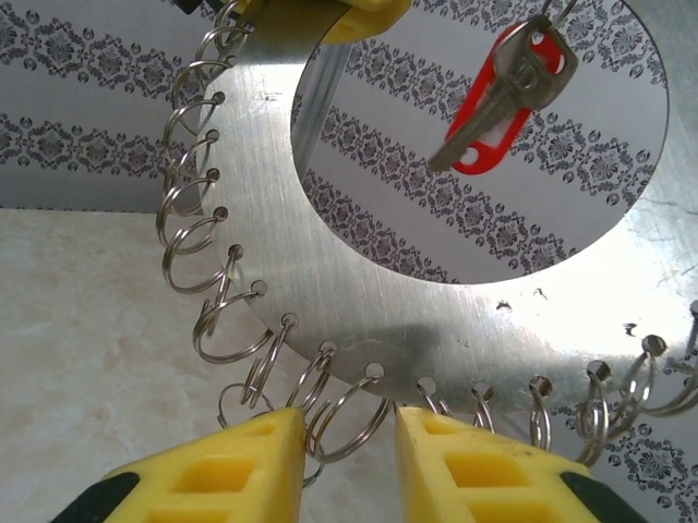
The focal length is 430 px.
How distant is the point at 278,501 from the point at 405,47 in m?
0.768

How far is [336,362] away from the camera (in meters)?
0.098

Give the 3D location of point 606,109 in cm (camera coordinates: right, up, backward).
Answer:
(31.5, 19.2, -52.0)

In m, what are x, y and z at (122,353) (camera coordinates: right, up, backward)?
(-0.227, -0.088, -0.428)

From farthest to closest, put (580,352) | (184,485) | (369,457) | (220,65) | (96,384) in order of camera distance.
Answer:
1. (369,457)
2. (96,384)
3. (220,65)
4. (580,352)
5. (184,485)

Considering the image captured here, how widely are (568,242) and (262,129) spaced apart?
21.31 inches

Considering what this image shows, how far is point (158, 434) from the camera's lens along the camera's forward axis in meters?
0.369

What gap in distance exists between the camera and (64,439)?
0.334m

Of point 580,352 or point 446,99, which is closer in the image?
point 580,352

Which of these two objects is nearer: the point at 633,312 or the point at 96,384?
the point at 633,312

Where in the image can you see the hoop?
(360, 283)

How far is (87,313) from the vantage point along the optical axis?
0.456 metres

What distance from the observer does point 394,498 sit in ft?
1.332

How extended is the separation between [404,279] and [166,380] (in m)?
0.393

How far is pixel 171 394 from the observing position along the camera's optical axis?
409 mm

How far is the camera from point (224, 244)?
107mm

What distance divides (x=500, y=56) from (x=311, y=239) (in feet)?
0.241

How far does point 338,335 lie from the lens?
9.9 cm
